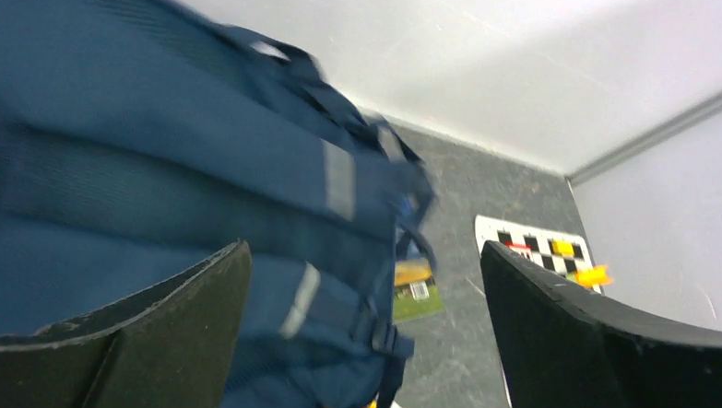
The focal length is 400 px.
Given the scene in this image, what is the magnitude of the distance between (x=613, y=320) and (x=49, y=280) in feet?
1.027

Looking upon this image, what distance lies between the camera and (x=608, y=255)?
906 millimetres

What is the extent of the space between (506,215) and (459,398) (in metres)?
0.379

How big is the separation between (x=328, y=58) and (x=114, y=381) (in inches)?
25.48

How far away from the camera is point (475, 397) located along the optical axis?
59.0cm

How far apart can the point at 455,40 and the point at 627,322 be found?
0.637 meters

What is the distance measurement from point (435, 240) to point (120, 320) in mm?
634

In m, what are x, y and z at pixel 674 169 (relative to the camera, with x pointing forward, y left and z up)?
(0.815, -0.663, 0.072)

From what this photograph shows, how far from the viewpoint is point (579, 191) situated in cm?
99.4

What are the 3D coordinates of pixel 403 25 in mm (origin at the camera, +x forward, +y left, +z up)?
(608, -66, 275)

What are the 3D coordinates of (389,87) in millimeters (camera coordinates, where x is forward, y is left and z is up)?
(722, -53, 213)

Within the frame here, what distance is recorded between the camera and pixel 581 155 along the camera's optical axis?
36.69 inches

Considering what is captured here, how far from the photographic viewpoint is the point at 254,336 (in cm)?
33.6

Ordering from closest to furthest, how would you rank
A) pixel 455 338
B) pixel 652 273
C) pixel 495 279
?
pixel 495 279, pixel 455 338, pixel 652 273

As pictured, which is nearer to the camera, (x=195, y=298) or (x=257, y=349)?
(x=195, y=298)

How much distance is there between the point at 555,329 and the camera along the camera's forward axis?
0.089 meters

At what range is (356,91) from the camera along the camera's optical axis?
0.728 m

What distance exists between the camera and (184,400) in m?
0.096

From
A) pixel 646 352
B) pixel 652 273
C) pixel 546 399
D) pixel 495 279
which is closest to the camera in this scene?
pixel 646 352

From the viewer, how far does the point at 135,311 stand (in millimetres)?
84

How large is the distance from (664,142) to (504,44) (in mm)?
485

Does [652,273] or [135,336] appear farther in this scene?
[652,273]

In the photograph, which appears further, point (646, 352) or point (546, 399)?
point (546, 399)
